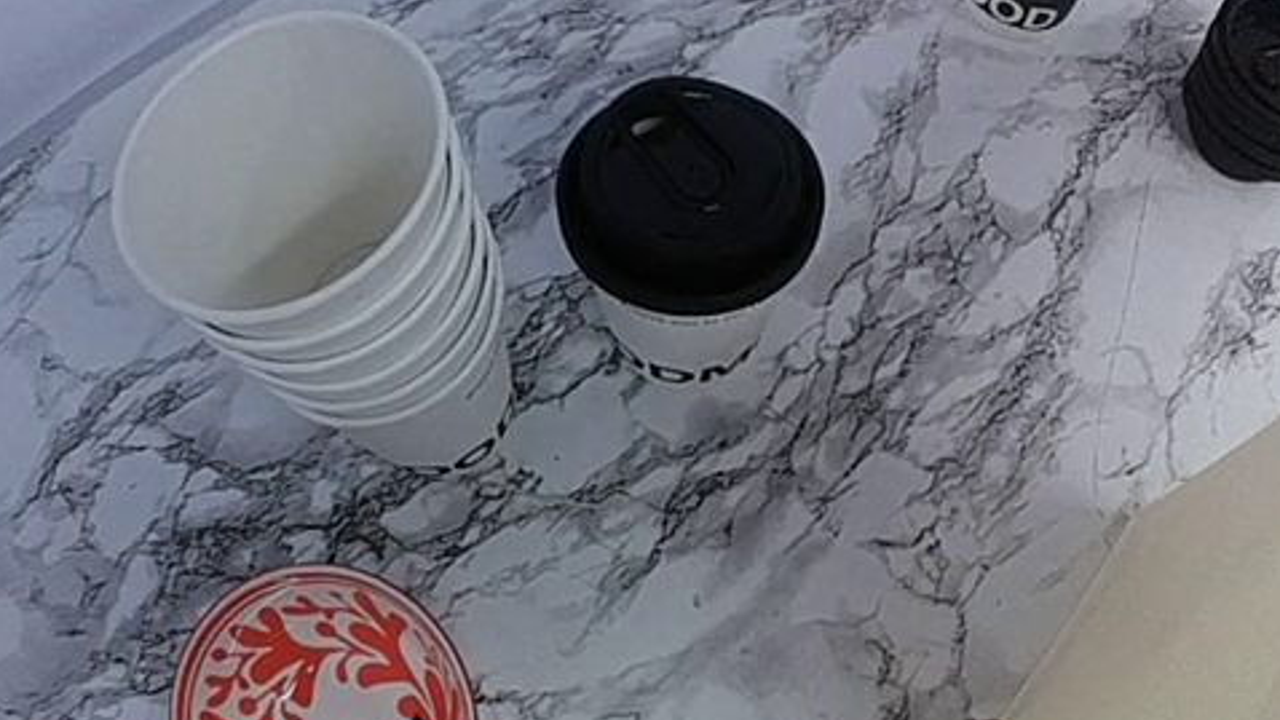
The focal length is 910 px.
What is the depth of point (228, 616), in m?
0.283
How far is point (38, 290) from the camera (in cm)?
39.6
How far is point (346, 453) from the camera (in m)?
0.366
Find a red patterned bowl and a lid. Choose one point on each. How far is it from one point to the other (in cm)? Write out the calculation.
Red patterned bowl: at (317, 662), depth ~ 31.0 cm
Lid: at (692, 196), depth ~ 28.4 cm
Difference in the image plane ~ 22.4 cm
Depth difference = 31.0 - 28.4 = 2.6 cm
Distance = sqrt(difference in the image plane**2 + depth difference**2) = sqrt(22.4**2 + 2.6**2) = 22.6 cm
